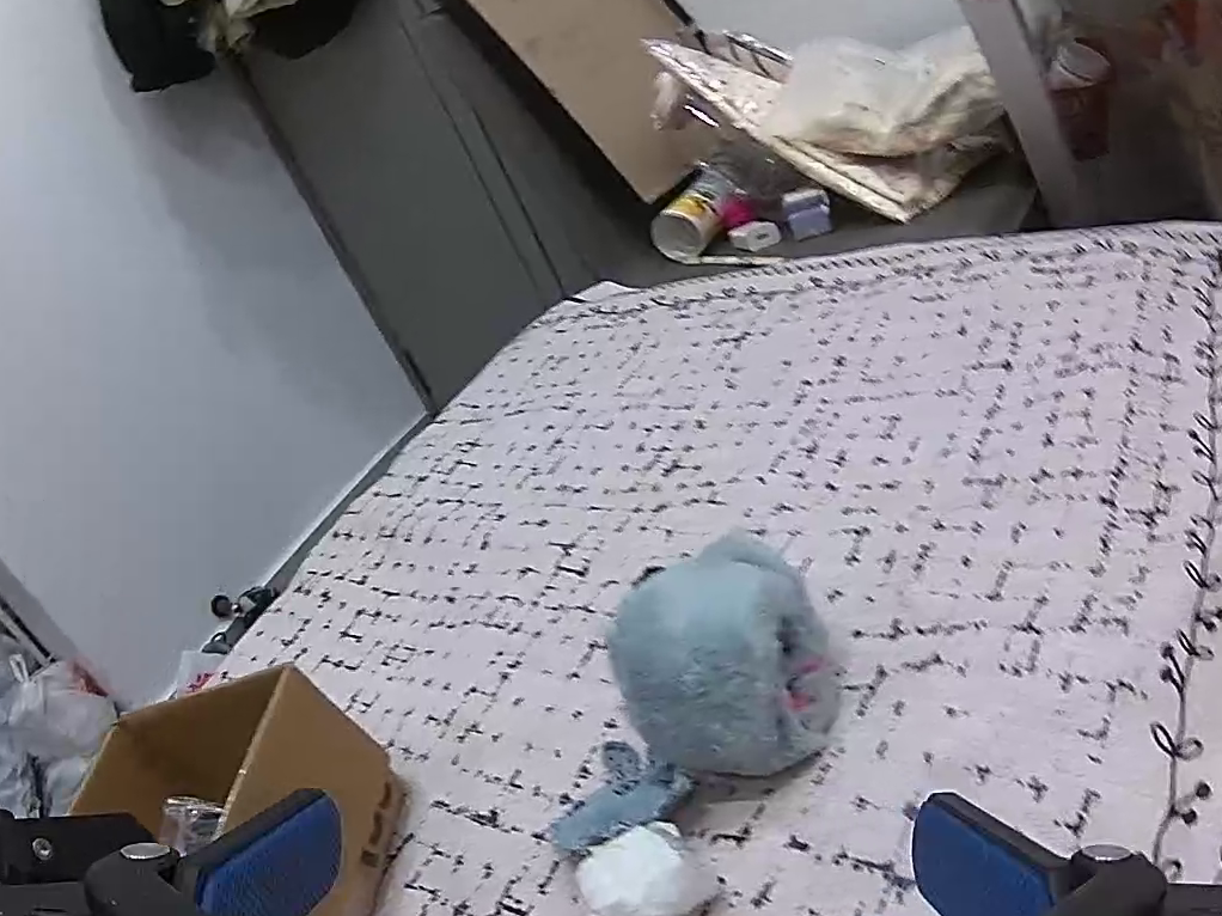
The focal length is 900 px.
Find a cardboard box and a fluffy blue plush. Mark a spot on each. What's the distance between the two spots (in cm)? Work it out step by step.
Cardboard box: pixel (195, 751), depth ≈ 44.2 cm
Fluffy blue plush: pixel (720, 642), depth ≈ 30.7 cm
Offset across the image ≈ 27.6 cm
Depth offset = 44.2 − 30.7 = 13.5 cm
Straight-line distance = √(offset across the image² + depth offset²) = √(27.6² + 13.5²) = 30.7 cm
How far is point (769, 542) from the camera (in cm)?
45.2
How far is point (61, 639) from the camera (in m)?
1.329
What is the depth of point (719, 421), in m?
0.575
